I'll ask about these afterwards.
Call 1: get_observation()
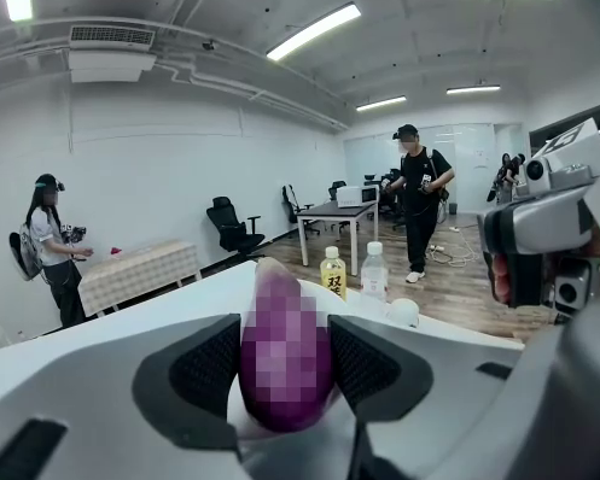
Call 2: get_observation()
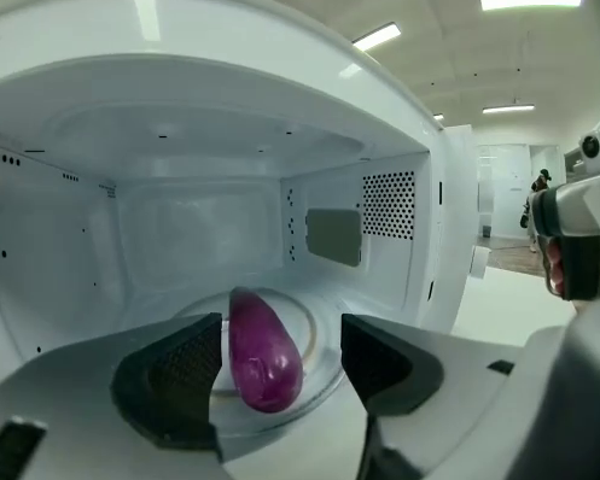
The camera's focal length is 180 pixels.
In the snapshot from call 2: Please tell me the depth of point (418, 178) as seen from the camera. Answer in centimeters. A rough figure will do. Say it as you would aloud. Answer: Fifteen centimetres.
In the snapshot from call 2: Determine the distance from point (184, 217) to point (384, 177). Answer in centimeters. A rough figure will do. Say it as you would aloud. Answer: Twenty-nine centimetres.
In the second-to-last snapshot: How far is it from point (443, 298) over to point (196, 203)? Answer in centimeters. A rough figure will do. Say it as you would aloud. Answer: Three hundred thirty-three centimetres.
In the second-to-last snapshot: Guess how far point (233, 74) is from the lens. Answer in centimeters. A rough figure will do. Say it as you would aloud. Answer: Two hundred thirty-one centimetres.
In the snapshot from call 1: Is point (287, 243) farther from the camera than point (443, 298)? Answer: Yes.
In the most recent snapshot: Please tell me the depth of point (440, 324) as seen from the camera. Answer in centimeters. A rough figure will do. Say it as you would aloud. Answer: Nineteen centimetres.
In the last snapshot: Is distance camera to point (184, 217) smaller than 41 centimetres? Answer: Yes.
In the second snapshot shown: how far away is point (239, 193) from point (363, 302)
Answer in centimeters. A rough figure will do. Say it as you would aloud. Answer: Twenty-seven centimetres.
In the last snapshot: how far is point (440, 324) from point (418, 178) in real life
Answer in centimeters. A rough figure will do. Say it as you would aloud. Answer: Eighteen centimetres.
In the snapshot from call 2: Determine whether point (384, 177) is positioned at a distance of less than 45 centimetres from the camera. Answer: Yes.
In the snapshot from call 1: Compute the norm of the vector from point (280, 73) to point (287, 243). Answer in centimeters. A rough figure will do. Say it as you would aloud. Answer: Three hundred sixty-one centimetres.
